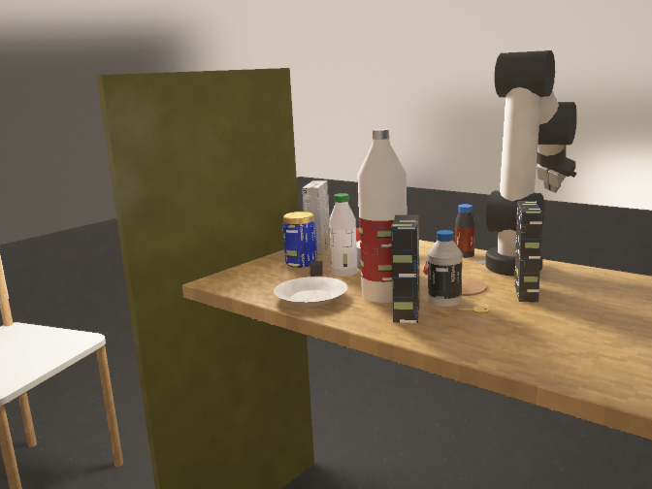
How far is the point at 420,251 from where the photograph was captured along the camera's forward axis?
145.3cm

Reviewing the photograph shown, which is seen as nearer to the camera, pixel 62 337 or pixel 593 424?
pixel 62 337

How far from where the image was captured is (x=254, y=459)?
182.1 cm

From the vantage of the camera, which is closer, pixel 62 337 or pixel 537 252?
pixel 537 252

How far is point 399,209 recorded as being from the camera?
1111 millimetres

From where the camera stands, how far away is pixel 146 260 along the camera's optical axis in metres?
1.446

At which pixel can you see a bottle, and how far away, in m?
(465, 231), 1.373 m

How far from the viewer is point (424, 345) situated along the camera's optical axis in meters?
0.963

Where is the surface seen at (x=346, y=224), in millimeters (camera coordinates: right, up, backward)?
(43, 41, -1280)

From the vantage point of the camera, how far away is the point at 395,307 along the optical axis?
104.8cm

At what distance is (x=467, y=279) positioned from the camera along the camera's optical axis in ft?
4.052

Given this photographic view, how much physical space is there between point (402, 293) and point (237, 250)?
71.8 cm

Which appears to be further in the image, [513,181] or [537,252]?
[513,181]

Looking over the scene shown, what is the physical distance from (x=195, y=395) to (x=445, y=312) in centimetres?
80.5

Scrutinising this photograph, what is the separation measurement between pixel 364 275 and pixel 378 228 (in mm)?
100

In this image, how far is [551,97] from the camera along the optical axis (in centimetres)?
123.5

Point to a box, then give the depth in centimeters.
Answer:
(319, 211), 143.8 centimeters

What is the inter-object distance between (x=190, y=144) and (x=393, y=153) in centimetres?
59.4

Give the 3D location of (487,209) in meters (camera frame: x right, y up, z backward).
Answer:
(0.328, 0.072, -1.261)

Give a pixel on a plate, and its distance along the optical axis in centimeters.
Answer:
[310, 290], 122.2 centimeters
